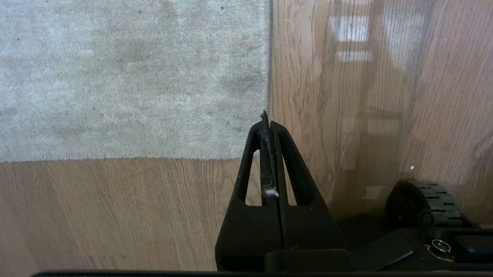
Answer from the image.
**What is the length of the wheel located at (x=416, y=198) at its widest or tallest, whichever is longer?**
128mm

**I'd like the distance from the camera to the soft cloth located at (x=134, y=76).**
453mm

